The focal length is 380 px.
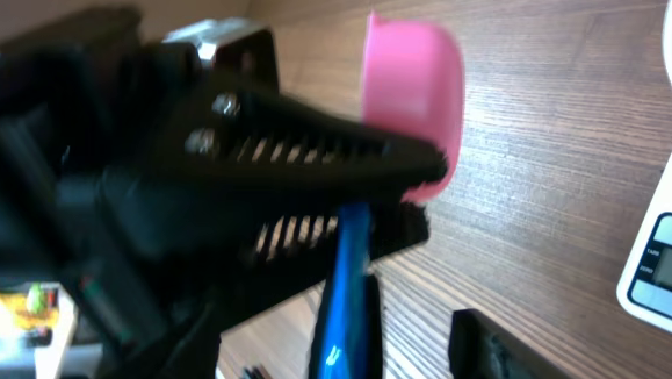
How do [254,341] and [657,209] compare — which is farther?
[254,341]

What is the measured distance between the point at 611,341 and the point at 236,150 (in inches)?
10.07

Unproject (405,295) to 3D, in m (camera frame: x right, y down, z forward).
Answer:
(0.064, 0.097, 0.344)

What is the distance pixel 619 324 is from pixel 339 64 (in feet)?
1.303

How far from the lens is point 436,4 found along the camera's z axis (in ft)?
1.282

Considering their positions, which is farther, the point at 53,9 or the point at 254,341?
the point at 53,9

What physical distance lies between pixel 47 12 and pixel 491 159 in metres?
0.669

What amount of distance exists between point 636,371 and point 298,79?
1.596 ft

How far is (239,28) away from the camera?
17.3 cm

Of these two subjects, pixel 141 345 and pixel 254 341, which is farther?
pixel 254 341

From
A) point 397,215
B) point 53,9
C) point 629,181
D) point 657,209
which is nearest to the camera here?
point 397,215

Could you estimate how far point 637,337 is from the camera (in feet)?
0.726

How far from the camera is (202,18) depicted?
67.6cm

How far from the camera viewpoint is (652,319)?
20.6cm

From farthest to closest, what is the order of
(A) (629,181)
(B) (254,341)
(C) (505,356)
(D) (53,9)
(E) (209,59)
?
(D) (53,9)
(B) (254,341)
(A) (629,181)
(E) (209,59)
(C) (505,356)

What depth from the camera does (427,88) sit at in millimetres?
120

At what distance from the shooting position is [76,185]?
0.079 metres

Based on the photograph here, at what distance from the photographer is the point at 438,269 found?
326 millimetres

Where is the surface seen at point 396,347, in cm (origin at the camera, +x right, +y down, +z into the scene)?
(5.5, 14.2, 34.0)

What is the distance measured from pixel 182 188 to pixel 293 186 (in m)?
0.024

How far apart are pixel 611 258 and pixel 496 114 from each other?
0.140m

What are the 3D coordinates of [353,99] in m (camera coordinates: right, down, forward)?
(0.021, -0.108, 0.453)

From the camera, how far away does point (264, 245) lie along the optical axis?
0.115 metres
